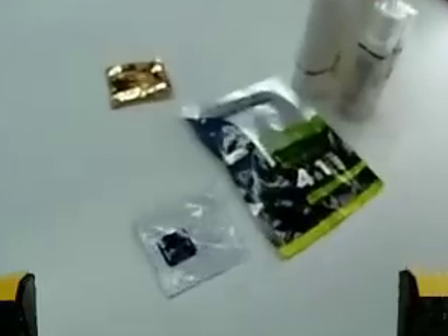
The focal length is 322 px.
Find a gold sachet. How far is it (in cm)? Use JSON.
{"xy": [138, 82], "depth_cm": 32.0}
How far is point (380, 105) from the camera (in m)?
0.33
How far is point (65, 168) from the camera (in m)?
0.25
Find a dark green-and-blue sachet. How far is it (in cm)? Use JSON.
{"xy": [288, 165], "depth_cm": 25.8}
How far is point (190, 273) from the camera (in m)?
0.20
